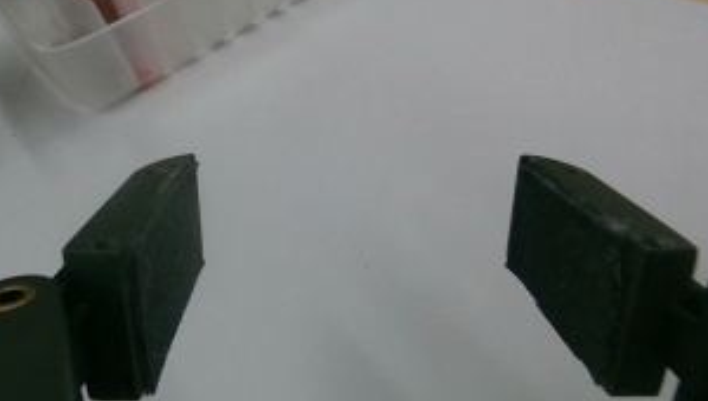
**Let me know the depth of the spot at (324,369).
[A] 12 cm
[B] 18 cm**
[B] 18 cm

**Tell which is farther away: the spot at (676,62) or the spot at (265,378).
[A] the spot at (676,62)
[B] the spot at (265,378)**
[A] the spot at (676,62)

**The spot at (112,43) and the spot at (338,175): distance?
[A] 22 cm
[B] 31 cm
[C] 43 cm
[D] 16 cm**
[D] 16 cm

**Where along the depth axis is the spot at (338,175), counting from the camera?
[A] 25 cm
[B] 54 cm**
[A] 25 cm

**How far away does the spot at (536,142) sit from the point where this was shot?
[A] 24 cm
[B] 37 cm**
[A] 24 cm

